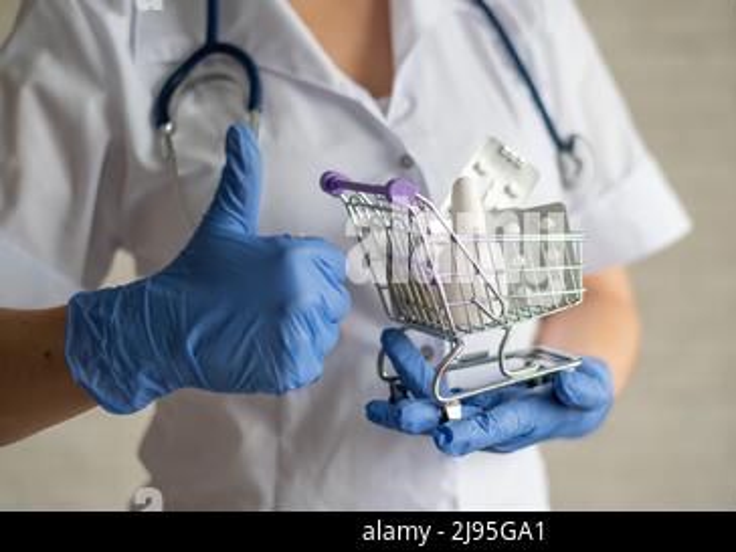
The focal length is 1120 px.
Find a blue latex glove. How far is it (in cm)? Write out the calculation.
Location: (215, 308)
Edges: (79, 383), (328, 243)
Apparent span = √((328 − 79)² + (383 − 243)²) = 286 px
Actual span ≈ 16.3 cm
Distance = focal length × actual span ÷ apparent span = 1120 × 16.3 ÷ 286 = 63.8 cm
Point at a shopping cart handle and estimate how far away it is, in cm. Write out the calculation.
Location: (387, 191)
Edges: (320, 180), (415, 193)
Apparent span = √((415 − 320)² + (193 − 180)²) = 96 px
Actual span ≈ 5.3 cm
Distance = focal length × actual span ÷ apparent span = 1120 × 5.3 ÷ 96 = 61.8 cm
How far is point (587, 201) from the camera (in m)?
0.867
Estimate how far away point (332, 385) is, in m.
0.748
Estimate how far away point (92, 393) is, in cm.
65.3
